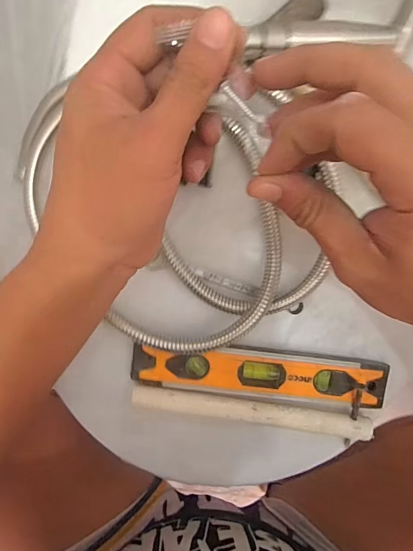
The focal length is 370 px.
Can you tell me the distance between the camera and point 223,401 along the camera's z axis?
1.028 feet

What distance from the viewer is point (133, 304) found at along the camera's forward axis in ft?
1.013

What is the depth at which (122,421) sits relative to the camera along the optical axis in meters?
0.329

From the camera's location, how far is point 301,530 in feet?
1.516

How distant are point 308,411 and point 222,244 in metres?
0.161

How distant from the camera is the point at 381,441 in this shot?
1.624 feet

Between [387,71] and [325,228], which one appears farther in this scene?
[325,228]

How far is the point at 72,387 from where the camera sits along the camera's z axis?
31.4 centimetres

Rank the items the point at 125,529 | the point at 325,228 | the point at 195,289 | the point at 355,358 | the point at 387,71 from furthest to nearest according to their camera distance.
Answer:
the point at 125,529 → the point at 355,358 → the point at 195,289 → the point at 325,228 → the point at 387,71

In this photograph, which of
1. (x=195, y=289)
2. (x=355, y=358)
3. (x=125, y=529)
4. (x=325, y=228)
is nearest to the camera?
(x=325, y=228)

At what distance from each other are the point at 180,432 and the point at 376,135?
0.288 meters

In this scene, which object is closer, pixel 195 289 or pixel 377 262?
pixel 377 262

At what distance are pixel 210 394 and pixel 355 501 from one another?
34.0 cm

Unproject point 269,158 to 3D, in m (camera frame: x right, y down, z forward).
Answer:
(0.028, -0.053, 0.170)

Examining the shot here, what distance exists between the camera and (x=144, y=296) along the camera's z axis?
0.312m

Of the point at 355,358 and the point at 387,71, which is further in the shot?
the point at 355,358

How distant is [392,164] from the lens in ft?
0.467

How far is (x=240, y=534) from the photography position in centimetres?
33.7

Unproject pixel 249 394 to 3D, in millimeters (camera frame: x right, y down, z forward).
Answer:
(36, 101, 315)

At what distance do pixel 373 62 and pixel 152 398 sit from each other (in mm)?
270

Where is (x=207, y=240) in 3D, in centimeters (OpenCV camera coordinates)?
(0.0, -2.9, 30.7)

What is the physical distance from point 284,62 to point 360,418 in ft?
0.947

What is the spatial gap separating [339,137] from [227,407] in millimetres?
238
